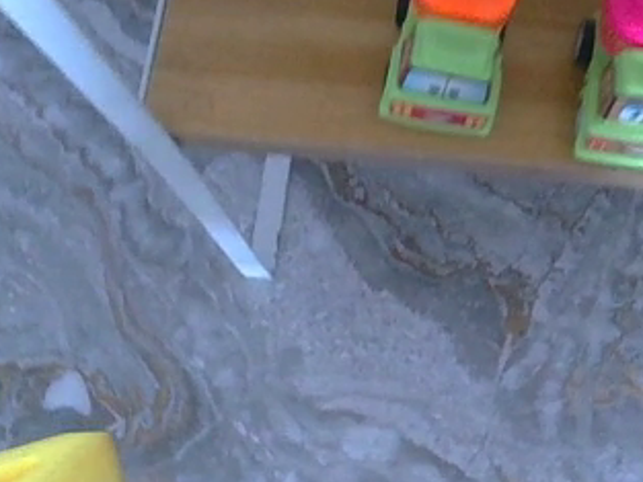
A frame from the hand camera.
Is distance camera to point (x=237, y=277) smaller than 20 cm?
No
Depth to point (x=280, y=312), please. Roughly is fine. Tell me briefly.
Somewhere near 37 cm.
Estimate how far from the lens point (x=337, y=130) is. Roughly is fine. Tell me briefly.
It's 21 cm away.
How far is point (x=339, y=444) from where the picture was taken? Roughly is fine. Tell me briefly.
I'd say 35 cm.
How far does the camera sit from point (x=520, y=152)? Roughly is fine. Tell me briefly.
I'd estimate 21 cm.
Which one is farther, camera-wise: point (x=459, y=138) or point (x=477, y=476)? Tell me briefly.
Looks like point (x=477, y=476).
